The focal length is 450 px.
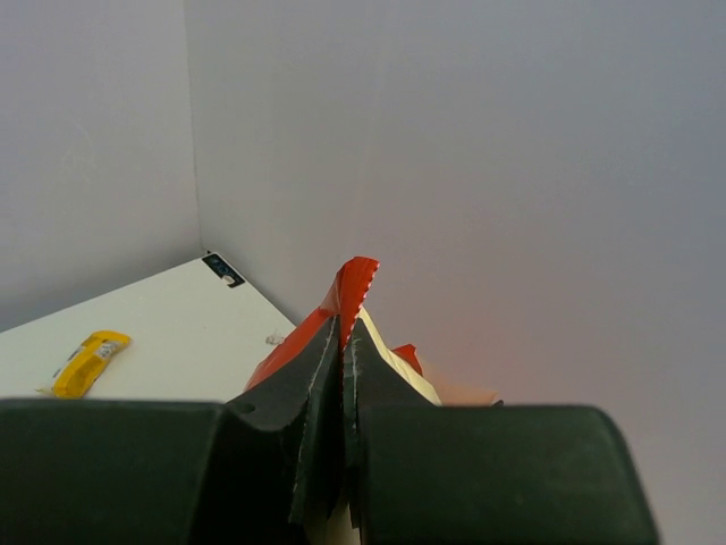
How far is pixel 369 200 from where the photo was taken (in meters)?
0.588

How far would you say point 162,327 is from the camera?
2.503 feet

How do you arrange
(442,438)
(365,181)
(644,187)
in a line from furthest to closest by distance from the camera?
(365,181) → (644,187) → (442,438)

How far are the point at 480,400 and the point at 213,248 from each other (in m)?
0.633

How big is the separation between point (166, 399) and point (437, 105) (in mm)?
556

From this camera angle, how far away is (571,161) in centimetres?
39.6

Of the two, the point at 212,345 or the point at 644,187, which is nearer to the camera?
the point at 644,187

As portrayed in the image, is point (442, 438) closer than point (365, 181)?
Yes

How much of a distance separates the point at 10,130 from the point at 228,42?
323 millimetres

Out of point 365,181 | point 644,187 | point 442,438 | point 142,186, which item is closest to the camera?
point 442,438

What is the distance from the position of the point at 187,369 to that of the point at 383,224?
395mm

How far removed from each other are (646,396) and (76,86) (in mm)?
816

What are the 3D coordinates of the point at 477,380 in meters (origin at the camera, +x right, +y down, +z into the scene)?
(0.147, 0.132, 0.575)

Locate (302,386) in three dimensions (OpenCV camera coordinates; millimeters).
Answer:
(-12, 21, 88)

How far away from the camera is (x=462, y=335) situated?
56.4 centimetres

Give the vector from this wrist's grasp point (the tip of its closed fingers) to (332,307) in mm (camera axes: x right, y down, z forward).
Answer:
(-4, -7, 2)

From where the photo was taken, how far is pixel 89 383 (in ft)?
2.125

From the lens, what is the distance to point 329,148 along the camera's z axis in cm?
59.9

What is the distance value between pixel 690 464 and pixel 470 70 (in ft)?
1.418

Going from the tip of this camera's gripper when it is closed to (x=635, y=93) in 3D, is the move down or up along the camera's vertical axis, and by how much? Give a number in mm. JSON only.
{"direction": "up", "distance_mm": 162}

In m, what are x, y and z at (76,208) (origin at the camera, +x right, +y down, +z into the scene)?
(-0.472, -0.116, 0.723)

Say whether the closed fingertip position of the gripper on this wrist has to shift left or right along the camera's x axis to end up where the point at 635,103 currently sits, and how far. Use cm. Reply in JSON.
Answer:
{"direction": "right", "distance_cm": 22.1}

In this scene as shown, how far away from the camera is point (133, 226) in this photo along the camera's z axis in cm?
81.7

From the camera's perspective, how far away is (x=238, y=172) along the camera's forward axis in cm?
76.3

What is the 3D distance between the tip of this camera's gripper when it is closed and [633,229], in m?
0.341

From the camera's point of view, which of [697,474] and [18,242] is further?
[18,242]

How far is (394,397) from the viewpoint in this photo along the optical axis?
0.269 ft
